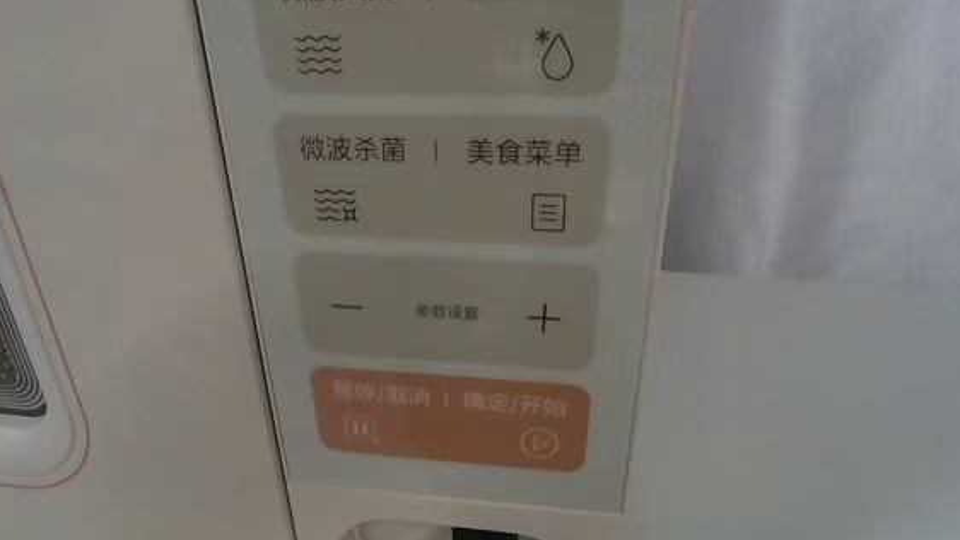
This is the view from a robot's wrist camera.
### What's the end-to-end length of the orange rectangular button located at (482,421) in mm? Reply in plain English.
Around 59 millimetres long.

